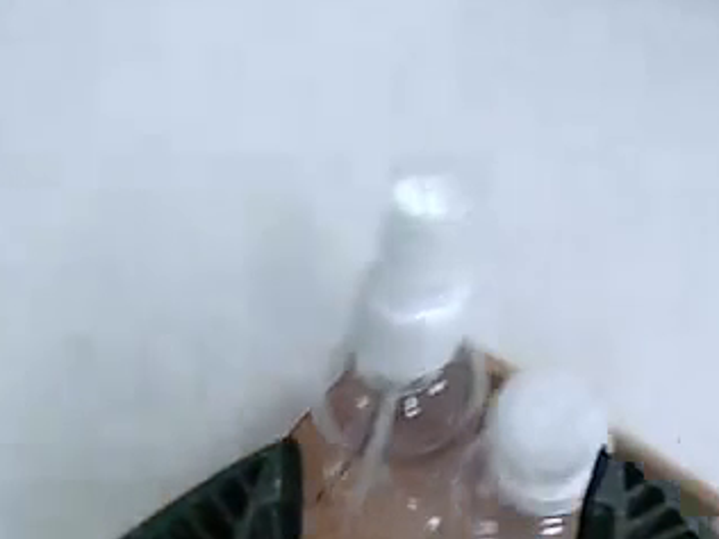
Judging by eye, the spray-topped bottle at <410, 326> is 20.0 cm from the camera.
In the comparison between pixel <62, 258> and pixel <139, 474>, the closer to the camera is pixel <139, 474>.
Pixel <19, 153> is at a depth of 40.4 cm.
In this image, the depth of pixel <519, 351> is roughly 34.4 cm.
